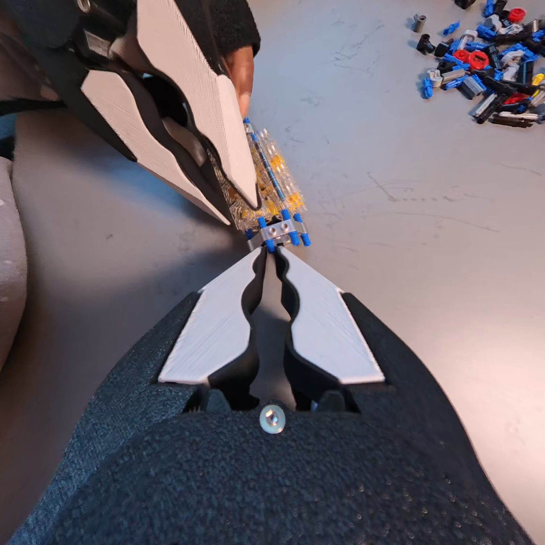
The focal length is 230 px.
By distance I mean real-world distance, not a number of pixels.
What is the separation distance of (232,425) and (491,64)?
0.30 m

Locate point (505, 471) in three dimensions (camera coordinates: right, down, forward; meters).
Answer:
(0.123, 0.105, 0.121)

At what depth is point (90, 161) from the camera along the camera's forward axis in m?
0.20

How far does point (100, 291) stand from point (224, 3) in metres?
0.19

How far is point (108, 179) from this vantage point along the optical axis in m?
0.20

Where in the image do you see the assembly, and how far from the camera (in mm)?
(274,188), 147 mm

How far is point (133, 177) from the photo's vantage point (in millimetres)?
196

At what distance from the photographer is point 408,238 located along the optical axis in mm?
158

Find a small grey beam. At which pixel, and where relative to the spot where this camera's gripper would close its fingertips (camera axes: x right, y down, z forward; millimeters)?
[277,231], offset (3, -11, -12)

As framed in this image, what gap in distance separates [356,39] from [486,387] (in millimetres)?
291

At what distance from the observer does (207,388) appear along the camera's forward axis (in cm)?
6.2

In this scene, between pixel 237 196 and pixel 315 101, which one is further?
pixel 315 101

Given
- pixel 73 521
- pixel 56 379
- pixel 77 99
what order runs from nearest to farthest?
pixel 73 521
pixel 77 99
pixel 56 379

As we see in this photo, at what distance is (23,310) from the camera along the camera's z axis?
175 mm

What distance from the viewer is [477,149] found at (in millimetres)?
168

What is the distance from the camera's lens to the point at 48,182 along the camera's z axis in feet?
0.67

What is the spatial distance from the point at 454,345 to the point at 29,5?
277 mm

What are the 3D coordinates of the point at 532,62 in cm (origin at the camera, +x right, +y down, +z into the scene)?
(19.1, -15.4, 16.8)

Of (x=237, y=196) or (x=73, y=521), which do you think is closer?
(x=73, y=521)
